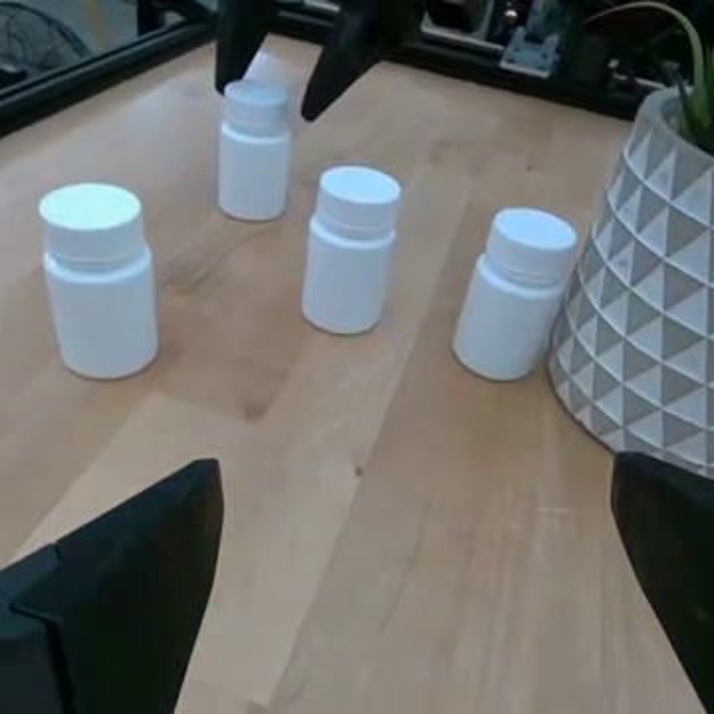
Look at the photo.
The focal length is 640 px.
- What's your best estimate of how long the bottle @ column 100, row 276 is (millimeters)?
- At full length, the bottle @ column 100, row 276 measures close to 77 mm.
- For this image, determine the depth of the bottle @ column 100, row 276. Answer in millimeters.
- The range from the camera to the bottle @ column 100, row 276 is 236 mm.
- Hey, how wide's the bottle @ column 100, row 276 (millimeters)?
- Side to side, the width of the bottle @ column 100, row 276 is about 37 mm.
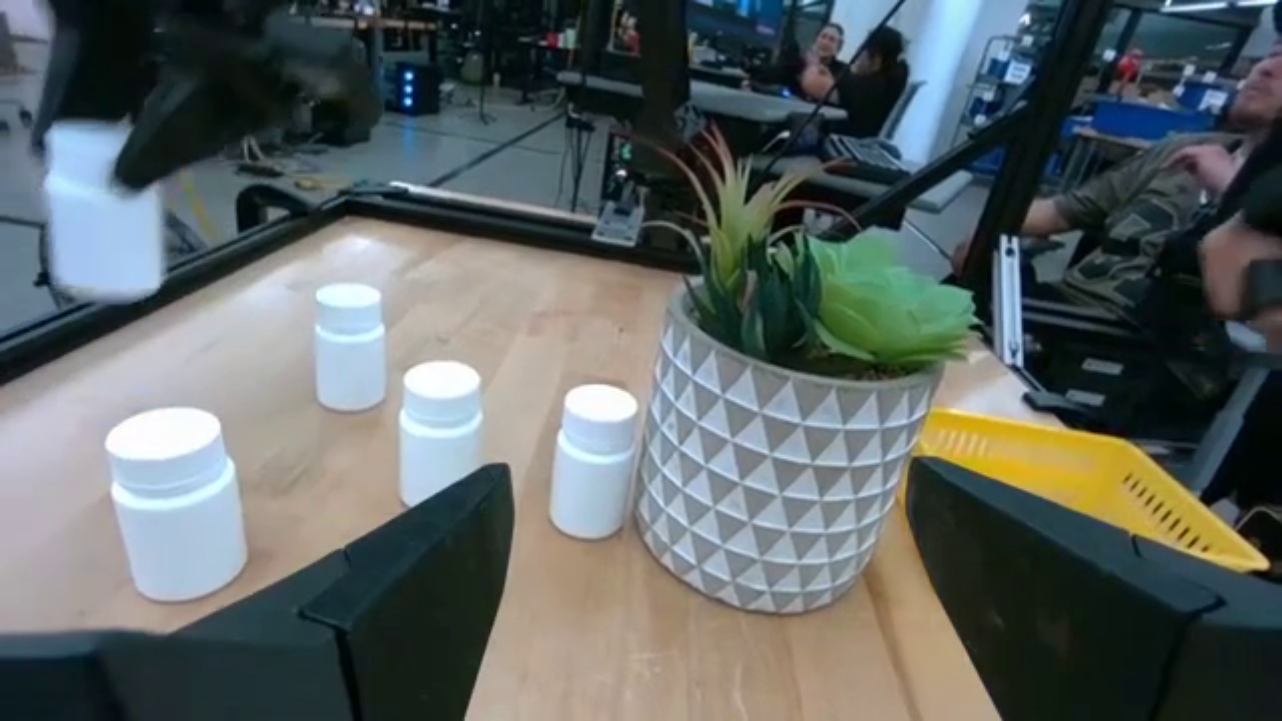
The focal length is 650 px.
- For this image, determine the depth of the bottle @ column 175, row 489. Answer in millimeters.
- The range from the camera to the bottle @ column 175, row 489 is 239 mm.
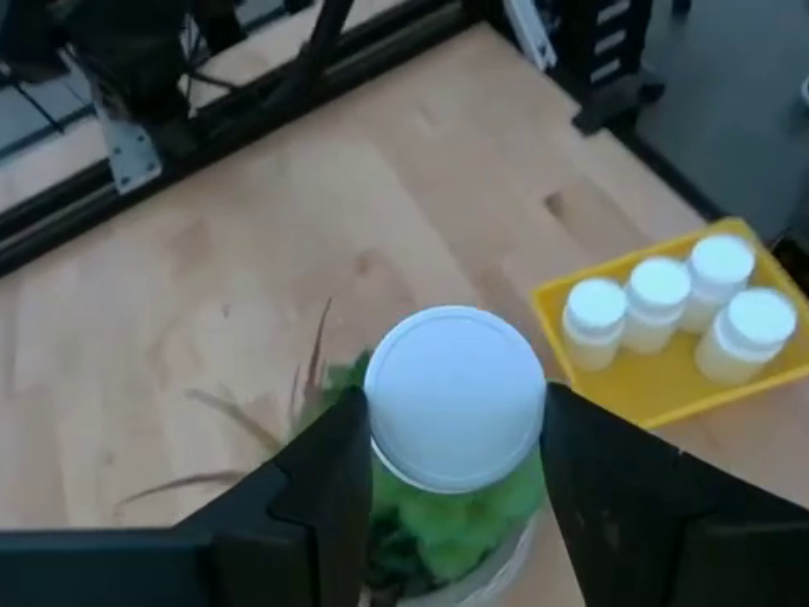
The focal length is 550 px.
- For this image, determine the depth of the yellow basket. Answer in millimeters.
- The range from the camera to the yellow basket is 381 mm.
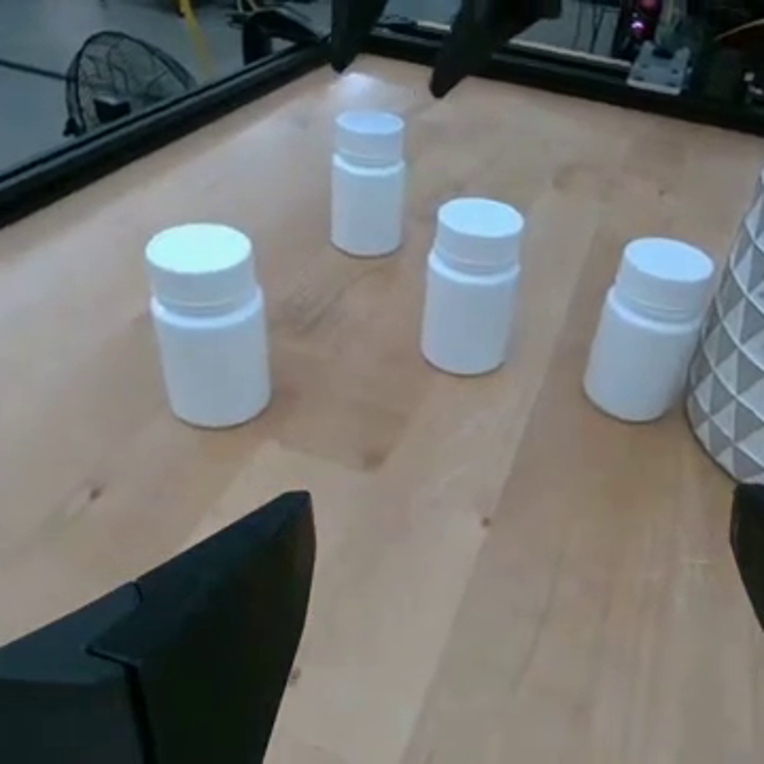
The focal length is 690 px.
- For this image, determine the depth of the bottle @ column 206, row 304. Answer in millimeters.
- The range from the camera to the bottle @ column 206, row 304 is 237 mm.
